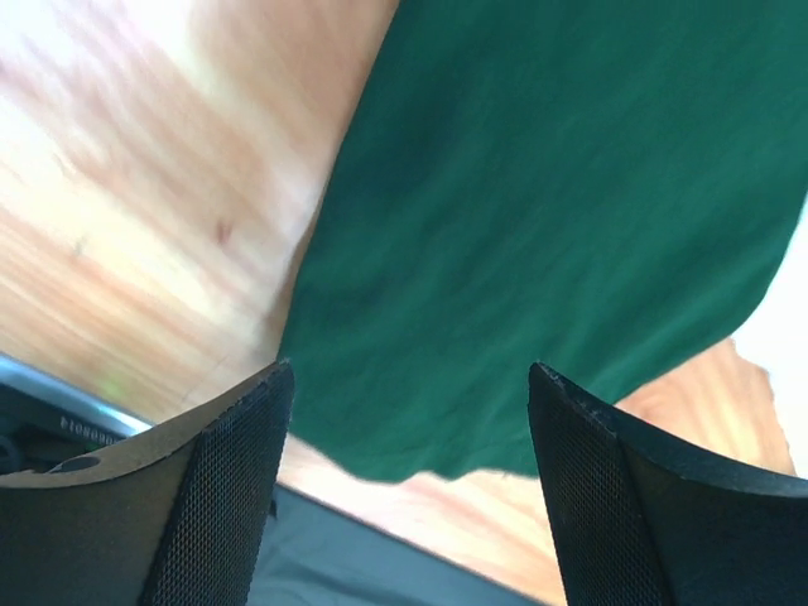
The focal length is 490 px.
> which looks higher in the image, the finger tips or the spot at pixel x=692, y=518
In the image, the finger tips appear higher than the spot at pixel x=692, y=518.
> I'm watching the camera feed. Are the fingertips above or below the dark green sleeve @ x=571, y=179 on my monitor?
In the image, the fingertips are below the dark green sleeve @ x=571, y=179.
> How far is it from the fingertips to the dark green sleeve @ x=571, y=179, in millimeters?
Right now, the dark green sleeve @ x=571, y=179 is 90 millimeters from the gripper tips.
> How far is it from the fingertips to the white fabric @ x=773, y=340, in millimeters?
Right now, the white fabric @ x=773, y=340 is 229 millimeters from the gripper tips.
